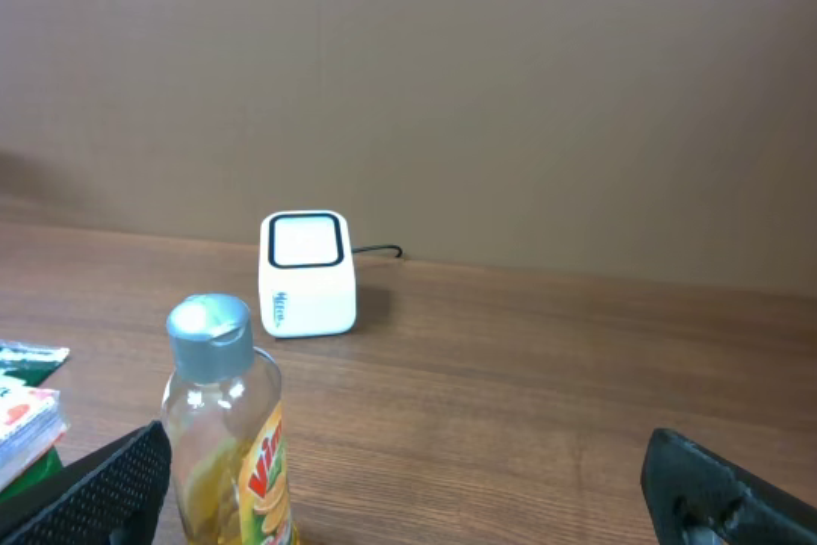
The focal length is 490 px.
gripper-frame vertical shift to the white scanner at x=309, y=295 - 14 cm down
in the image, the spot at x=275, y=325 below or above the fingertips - above
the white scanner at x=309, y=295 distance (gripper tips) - 37 cm
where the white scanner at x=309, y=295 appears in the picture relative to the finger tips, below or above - above
